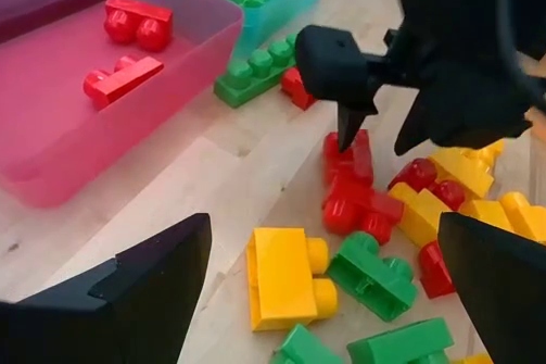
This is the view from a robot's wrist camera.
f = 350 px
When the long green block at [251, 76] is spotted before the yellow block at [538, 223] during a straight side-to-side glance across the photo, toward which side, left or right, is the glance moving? right
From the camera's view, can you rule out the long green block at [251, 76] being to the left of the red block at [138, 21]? yes
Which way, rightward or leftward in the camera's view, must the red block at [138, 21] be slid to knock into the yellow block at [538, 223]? rightward
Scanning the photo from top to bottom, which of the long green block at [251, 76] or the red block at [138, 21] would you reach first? the red block
